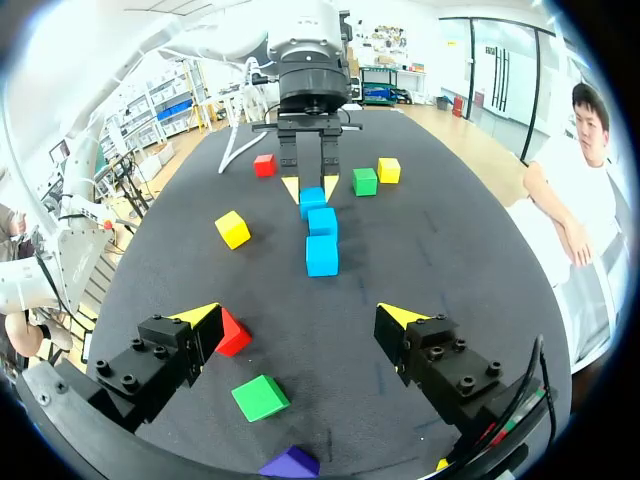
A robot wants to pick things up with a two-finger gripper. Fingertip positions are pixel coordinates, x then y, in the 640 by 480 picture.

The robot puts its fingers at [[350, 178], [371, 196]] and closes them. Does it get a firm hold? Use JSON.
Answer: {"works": true}

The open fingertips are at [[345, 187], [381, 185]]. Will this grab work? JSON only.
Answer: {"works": false, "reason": "blocked"}

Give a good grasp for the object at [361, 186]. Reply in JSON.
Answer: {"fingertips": [[351, 177], [376, 195]]}

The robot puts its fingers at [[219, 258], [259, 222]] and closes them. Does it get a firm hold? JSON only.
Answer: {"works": true}

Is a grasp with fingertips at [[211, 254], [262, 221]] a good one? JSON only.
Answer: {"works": true}

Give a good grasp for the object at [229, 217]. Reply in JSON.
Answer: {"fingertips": [[217, 245], [251, 223]]}

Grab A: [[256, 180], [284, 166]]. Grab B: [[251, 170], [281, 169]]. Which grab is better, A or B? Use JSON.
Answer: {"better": "B", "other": "slips"}

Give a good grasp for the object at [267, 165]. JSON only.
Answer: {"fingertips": [[247, 174], [284, 164]]}

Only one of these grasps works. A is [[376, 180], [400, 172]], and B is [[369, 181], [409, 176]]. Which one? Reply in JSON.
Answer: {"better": "A", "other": "blocked"}

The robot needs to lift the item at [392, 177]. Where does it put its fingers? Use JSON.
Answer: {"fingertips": [[372, 174], [402, 174]]}

